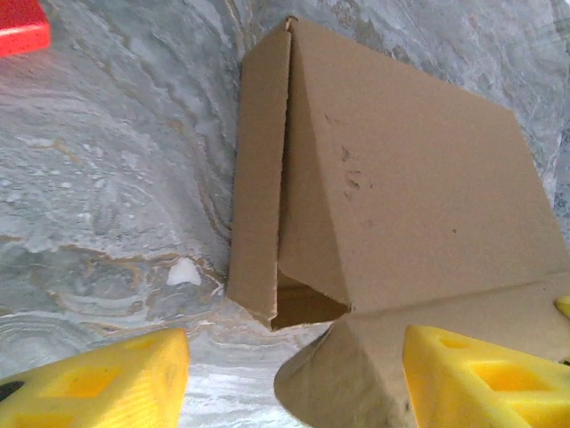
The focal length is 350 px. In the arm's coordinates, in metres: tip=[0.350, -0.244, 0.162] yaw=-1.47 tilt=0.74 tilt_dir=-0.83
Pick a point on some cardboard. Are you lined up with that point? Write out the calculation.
Cardboard: at (390, 201)
Where the gripper would land, going straight down: (153, 267)
Error right in the picture ≈ 0.097 m
Error up in the picture ≈ 0.039 m
Picture right, in the arm's axes = (cos(yaw), sin(yaw)) = (cos(-1.47), sin(-1.47)) = (0.101, -0.995)
Picture up, in the arm's axes = (-sin(yaw), cos(yaw)) = (0.995, 0.101)
Move = error right · picture right + error up · picture up = 0.097 · (0.101, -0.995) + 0.039 · (0.995, 0.101) = (0.049, -0.093) m
New position = tip + move = (0.350, -0.244) + (0.049, -0.093) = (0.399, -0.337) m
Length of the move = √(0.049² + (-0.093)²) = 0.105 m
Lined up (within 0.02 m)? 0.105 ≥ 0.02, so no
